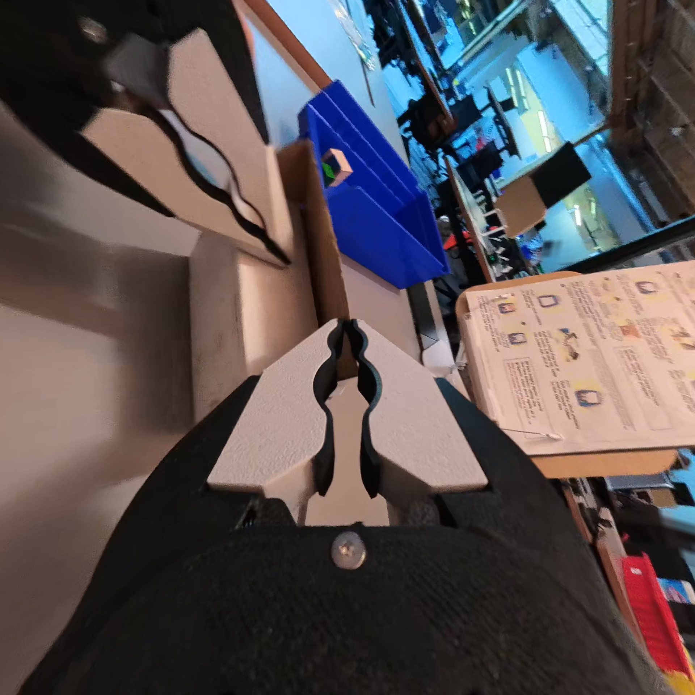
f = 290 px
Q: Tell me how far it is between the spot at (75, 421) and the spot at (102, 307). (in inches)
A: 3.0 inches
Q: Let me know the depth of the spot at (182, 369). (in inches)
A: 8.9 inches
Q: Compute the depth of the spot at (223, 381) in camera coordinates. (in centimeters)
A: 16.8 centimeters
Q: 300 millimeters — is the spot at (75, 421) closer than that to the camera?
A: yes
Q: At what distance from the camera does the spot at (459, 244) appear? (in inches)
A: 79.5 inches
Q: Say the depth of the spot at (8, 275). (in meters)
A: 0.169 meters
